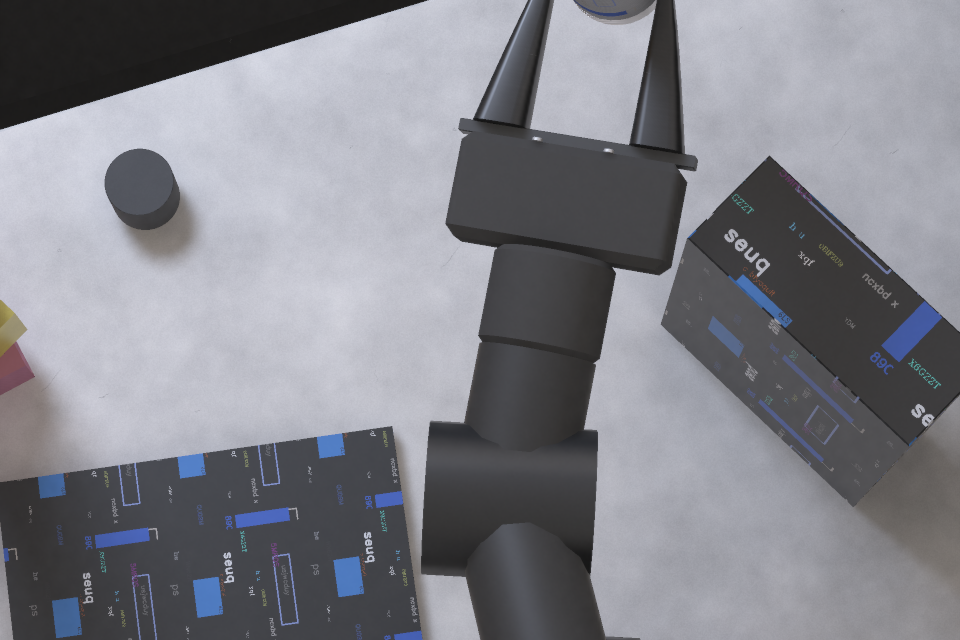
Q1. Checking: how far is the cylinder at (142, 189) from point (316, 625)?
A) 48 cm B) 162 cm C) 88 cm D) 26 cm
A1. D

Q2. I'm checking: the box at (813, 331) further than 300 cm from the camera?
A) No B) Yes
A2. A

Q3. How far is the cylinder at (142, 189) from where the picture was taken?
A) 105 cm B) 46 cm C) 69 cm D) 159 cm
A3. D

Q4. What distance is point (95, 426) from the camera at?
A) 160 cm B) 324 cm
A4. A

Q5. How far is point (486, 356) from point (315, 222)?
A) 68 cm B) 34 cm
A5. B

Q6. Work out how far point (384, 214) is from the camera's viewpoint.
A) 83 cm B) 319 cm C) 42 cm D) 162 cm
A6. D

